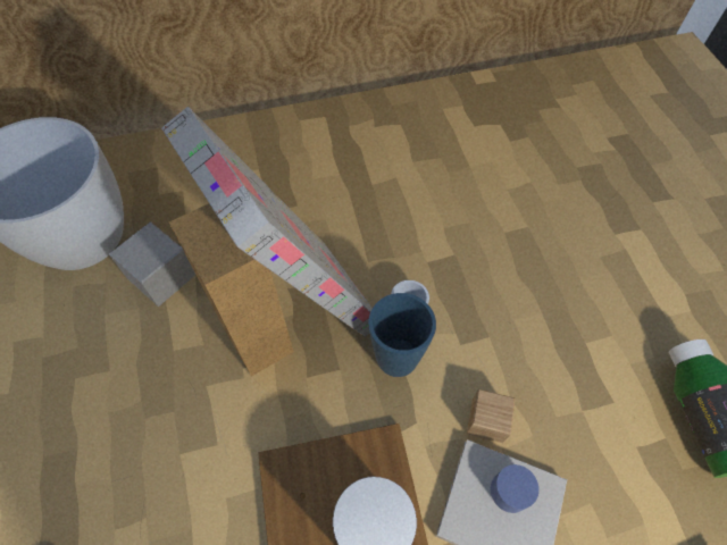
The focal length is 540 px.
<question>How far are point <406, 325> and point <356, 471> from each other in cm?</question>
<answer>About 12.6 cm.</answer>
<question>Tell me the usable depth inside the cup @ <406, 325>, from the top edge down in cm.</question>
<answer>About 6.8 cm.</answer>
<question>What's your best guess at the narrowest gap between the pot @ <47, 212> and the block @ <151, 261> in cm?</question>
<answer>About 2.2 cm.</answer>
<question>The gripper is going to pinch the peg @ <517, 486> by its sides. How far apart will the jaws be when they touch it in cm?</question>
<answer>About 3.0 cm.</answer>
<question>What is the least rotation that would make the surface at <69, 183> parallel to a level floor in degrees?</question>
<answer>About 74°.</answer>
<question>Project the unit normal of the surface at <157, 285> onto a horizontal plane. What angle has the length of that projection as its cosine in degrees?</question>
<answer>About 0°.</answer>
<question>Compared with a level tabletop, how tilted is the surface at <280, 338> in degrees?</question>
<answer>About 90°.</answer>
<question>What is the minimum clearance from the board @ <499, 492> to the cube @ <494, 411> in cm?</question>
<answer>About 0.7 cm.</answer>
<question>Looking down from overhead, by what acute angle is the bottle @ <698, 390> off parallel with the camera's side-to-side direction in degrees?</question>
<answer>About 81°.</answer>
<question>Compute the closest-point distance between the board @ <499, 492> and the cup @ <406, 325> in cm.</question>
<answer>About 7.0 cm.</answer>
